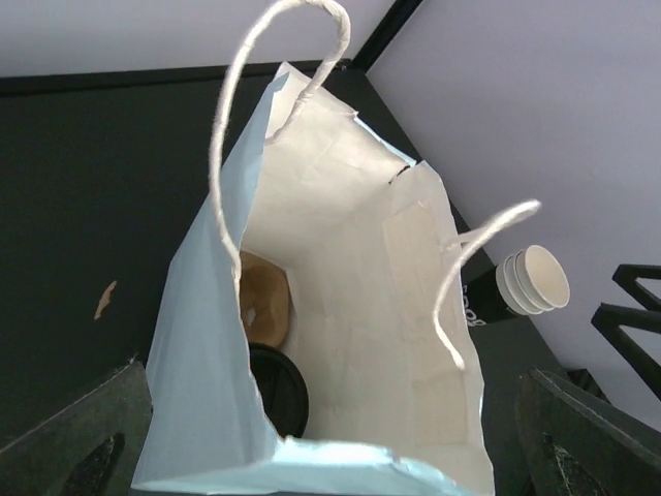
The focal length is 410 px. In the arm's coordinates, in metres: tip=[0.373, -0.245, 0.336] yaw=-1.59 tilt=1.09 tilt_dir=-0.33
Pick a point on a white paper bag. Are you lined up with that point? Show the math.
White paper bag: pixel (320, 202)
Going straight down, the gripper lands at: (183, 448)
Error right in the picture ≈ 0.070 m
Error up in the picture ≈ 0.184 m
Picture right, in the arm's axes = (cos(yaw), sin(yaw)) = (cos(-1.59), sin(-1.59)) = (-0.019, -1.000)
Picture up, in the arm's axes = (-sin(yaw), cos(yaw)) = (1.000, -0.019)
Move = error right × picture right + error up × picture up = 0.070 × (-0.019, -1.000) + 0.184 × (1.000, -0.019) = (0.183, -0.073) m
Target = tip + move = (0.373, -0.245) + (0.183, -0.073) = (0.556, -0.318) m
Distance to move = √(0.183² + (-0.073)²) = 0.197 m
Lined up (within 0.02 m)? 0.197 ≥ 0.02, so no
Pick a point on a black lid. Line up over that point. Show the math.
Black lid: pixel (281, 384)
Going straight down, the gripper lands at: (183, 448)
Error right in the picture ≈ 0.084 m
Error up in the picture ≈ 0.059 m
Picture right, in the arm's axes = (cos(yaw), sin(yaw)) = (cos(-1.59), sin(-1.59)) = (-0.019, -1.000)
Picture up, in the arm's axes = (-sin(yaw), cos(yaw)) = (1.000, -0.019)
Move = error right × picture right + error up × picture up = 0.084 × (-0.019, -1.000) + 0.059 × (1.000, -0.019) = (0.057, -0.085) m
Target = tip + move = (0.373, -0.245) + (0.057, -0.085) = (0.430, -0.330) m
Distance to move = √(0.057² + (-0.085)²) = 0.102 m
Lined up before the move (within 0.02 m)? 0.102 ≥ 0.02, so no
